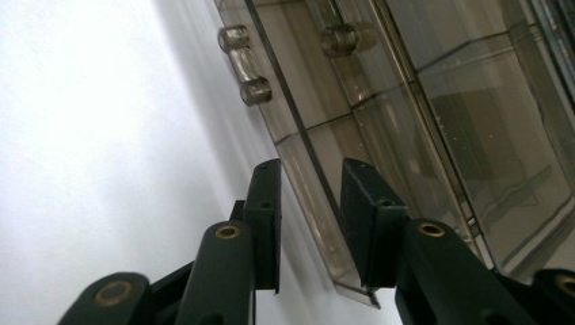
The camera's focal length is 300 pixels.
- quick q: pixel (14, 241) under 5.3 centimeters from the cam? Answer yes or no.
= No.
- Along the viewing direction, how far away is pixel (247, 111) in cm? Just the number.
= 14.7
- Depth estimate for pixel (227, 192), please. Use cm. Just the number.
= 13.7
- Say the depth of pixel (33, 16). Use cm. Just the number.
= 11.5
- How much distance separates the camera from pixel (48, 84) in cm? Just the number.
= 11.4
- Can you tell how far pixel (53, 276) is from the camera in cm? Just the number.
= 10.6
